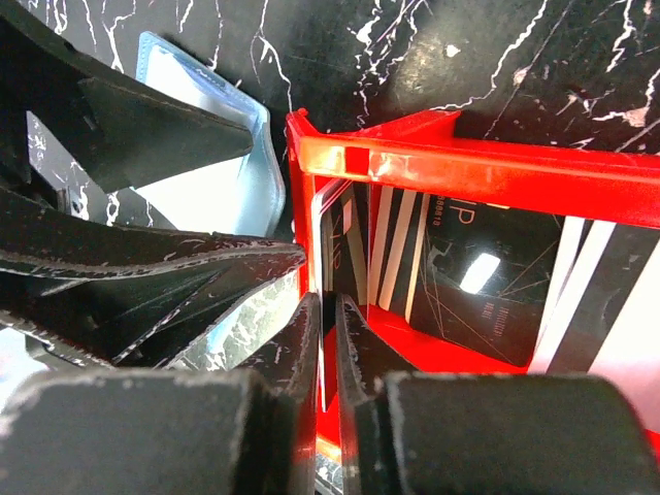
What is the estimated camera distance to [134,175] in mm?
194

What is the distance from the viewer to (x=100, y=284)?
121 mm

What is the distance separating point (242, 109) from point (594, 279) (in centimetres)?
17.1

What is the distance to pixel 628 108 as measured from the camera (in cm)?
13.2

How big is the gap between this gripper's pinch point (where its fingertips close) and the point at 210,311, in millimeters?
49

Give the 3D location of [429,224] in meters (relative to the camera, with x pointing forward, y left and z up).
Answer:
(0.170, -0.040, 0.012)

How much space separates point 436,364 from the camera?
180mm

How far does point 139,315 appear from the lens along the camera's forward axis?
13.9 cm

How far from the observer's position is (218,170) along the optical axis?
0.741 ft

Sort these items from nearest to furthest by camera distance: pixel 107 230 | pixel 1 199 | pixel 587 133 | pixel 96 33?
pixel 1 199 → pixel 107 230 → pixel 587 133 → pixel 96 33

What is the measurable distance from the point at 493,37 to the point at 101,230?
14.3cm

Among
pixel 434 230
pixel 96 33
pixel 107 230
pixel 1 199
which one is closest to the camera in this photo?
pixel 1 199

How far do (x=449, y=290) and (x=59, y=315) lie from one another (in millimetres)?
143

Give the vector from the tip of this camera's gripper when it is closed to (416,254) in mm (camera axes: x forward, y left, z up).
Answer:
(29, -38, 18)

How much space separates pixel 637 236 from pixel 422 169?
3.70 inches

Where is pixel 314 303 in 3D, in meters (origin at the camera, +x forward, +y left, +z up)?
(0.131, 0.007, -0.017)

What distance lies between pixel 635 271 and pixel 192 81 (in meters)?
0.213

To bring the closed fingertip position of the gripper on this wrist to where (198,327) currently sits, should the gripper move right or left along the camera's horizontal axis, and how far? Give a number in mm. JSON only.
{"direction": "left", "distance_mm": 52}

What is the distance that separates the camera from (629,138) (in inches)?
5.31

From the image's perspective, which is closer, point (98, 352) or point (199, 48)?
point (98, 352)

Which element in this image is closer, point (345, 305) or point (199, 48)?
point (345, 305)

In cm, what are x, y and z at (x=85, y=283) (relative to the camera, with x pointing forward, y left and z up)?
(11.8, 7.4, -0.9)

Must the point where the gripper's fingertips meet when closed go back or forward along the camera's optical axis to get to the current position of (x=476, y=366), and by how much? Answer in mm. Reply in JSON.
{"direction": "forward", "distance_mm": 27}

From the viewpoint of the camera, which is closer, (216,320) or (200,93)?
(216,320)

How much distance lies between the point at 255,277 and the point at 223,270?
0.017m

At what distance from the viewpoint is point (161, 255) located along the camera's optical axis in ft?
0.390

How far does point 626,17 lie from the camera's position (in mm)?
124
